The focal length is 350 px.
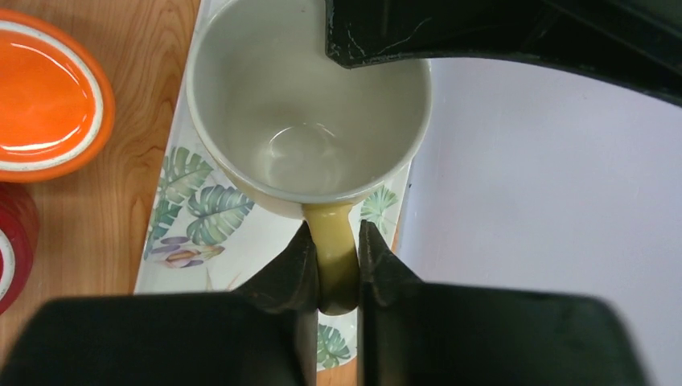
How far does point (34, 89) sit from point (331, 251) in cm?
17.4

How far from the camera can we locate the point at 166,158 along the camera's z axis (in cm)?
28.4

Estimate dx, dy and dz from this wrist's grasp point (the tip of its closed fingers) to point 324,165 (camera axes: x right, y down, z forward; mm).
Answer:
(-1, -31, 24)

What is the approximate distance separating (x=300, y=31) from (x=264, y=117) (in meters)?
0.044

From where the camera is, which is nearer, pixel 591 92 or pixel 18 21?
pixel 18 21

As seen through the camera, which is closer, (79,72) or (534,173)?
(79,72)

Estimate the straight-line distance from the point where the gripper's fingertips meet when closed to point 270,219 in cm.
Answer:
21.9

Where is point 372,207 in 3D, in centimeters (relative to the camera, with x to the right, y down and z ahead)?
(4.7, 2.2, 45.8)

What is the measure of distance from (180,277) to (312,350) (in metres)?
0.258

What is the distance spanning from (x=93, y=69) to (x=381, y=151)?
159mm

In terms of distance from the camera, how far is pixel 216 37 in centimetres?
11.8

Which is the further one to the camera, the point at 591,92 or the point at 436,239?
the point at 436,239

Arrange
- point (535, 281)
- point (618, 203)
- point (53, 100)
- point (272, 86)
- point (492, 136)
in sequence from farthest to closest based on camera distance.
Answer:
point (492, 136) > point (535, 281) > point (618, 203) > point (53, 100) > point (272, 86)

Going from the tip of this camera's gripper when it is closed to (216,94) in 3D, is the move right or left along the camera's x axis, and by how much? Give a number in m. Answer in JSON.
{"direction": "left", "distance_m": 0.039}

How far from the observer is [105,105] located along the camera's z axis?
0.187 m

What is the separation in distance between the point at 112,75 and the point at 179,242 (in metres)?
0.143

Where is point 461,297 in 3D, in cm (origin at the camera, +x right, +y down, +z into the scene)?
(1.2, 1.0, 3.4)

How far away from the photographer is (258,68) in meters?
0.143

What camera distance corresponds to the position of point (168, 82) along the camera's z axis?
0.282 meters

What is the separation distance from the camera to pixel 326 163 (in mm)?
173

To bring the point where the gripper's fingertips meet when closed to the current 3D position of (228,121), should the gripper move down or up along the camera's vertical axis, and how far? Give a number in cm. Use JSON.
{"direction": "up", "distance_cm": 4.7}

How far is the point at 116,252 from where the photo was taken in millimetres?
278

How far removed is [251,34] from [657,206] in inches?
15.74

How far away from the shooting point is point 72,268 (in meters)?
0.260

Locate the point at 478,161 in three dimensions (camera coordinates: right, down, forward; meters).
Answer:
(0.187, -0.040, 0.458)

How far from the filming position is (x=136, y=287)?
28.6 centimetres

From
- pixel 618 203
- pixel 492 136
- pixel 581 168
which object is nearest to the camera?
pixel 618 203
